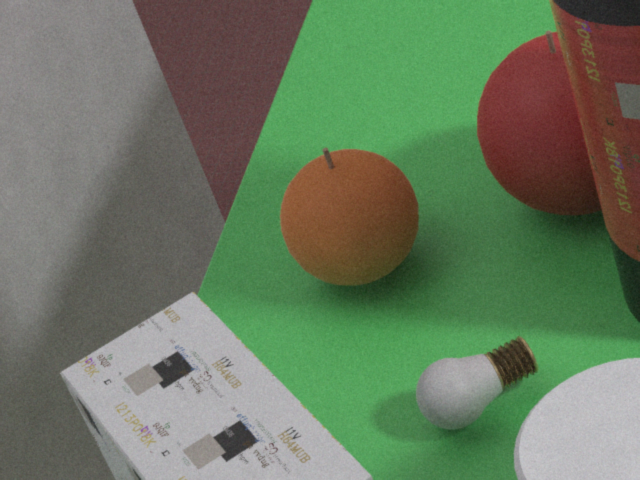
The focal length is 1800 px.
[request] Estimate depth: the bulb @ [471, 383].
A: 706 millimetres B: 1496 millimetres
[reply] A
[request] For this image, determine the depth of pixel [69, 197].
A: 12286 millimetres B: 5716 millimetres C: 1237 millimetres D: 2659 millimetres
[reply] C
[request] Give me the direct distance from the bulb @ [471, 383] to pixel [179, 30].
A: 1620 millimetres B: 1069 millimetres C: 2453 millimetres
[reply] A
[request] Need depth of pixel [583, 4] from the camera.
A: 631 millimetres B: 1205 millimetres C: 2301 millimetres
[reply] A
